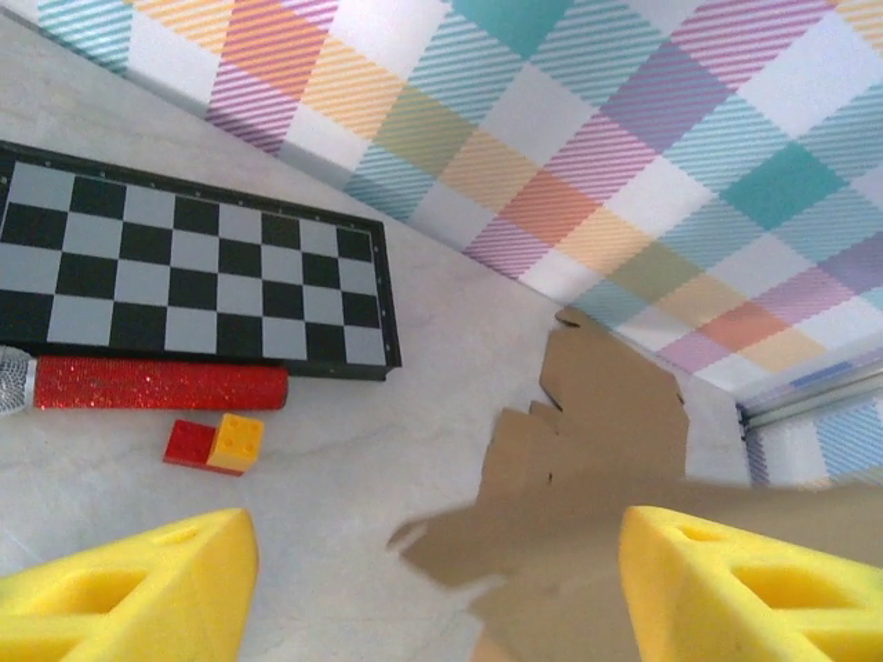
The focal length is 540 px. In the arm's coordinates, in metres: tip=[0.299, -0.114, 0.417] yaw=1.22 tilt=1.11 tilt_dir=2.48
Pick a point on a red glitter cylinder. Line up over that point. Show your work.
Red glitter cylinder: pixel (157, 382)
Spot straight below the gripper: (143, 642)
Offset right in the image ≈ -0.040 m, after correcting for the viewing angle (in raw pixels, the point is right of the landing spot)
Offset up in the image ≈ 0.177 m
Image right, in the arm's axes = (cos(yaw), sin(yaw)) = (cos(1.22), sin(1.22)) = (0.344, 0.939)
Image up, in the arm's axes = (-sin(yaw), cos(yaw)) = (-0.939, 0.344)
Move = offset right × image right + offset up × image up = -0.040 × (0.344, 0.939) + 0.177 × (-0.939, 0.344) = (-0.180, 0.023) m
Target = tip + move = (0.299, -0.114) + (-0.180, 0.023) = (0.119, -0.091) m
Length of the move = √((-0.180)² + 0.023²) = 0.181 m
Already lined up (within 0.02 m)? 0.181 ≥ 0.02, so no
